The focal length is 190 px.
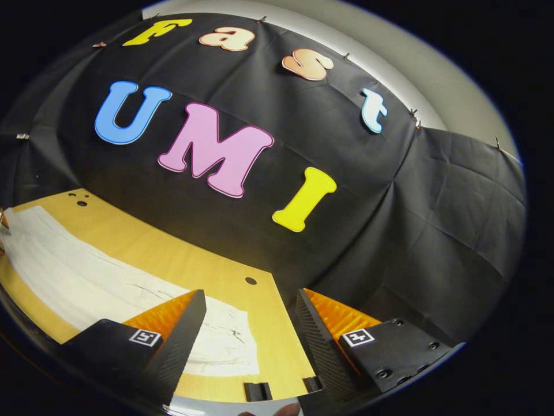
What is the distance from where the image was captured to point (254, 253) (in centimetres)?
85.7

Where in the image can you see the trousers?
(112, 289)

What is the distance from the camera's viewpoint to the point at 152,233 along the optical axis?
2.242ft

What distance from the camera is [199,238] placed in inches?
30.99

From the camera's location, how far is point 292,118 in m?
0.654

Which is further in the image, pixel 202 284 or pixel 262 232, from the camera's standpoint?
pixel 262 232

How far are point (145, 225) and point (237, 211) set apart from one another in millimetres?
455

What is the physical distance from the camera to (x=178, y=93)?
0.536 m

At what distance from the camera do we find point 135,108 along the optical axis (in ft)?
1.591

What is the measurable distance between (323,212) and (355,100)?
2.063ft

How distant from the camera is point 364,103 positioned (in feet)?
2.220

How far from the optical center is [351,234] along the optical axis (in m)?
0.895

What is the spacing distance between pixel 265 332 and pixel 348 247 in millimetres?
652

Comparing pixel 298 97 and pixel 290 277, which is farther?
pixel 290 277

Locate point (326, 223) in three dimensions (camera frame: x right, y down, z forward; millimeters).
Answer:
(236, 83, 849)

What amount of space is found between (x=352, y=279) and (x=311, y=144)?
31.35 inches

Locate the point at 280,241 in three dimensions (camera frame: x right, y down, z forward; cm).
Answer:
(2.0, 17.7, 84.8)
